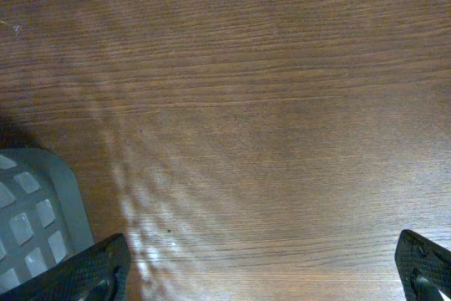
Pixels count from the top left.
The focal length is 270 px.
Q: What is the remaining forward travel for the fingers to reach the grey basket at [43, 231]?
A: 9.8 cm.
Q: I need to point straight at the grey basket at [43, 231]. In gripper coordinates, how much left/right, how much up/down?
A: 18.2 cm to the left, 8.5 cm down.
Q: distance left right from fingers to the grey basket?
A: 18.2 cm to the left.
